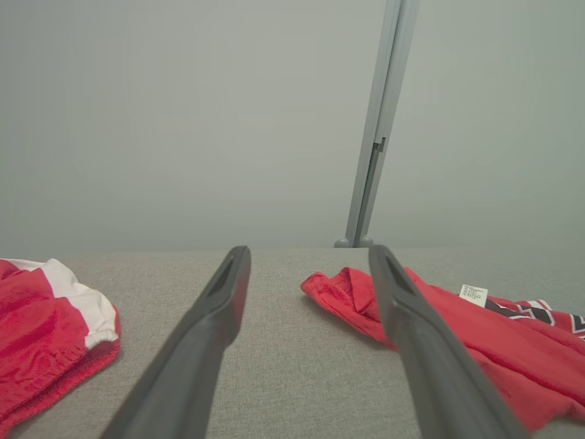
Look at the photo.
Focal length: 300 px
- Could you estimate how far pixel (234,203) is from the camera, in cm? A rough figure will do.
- 70 centimetres
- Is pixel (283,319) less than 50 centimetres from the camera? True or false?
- true
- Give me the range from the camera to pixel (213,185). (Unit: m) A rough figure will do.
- 0.68 metres
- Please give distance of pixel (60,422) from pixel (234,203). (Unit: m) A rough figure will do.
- 0.53 metres
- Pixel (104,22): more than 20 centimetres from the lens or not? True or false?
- true
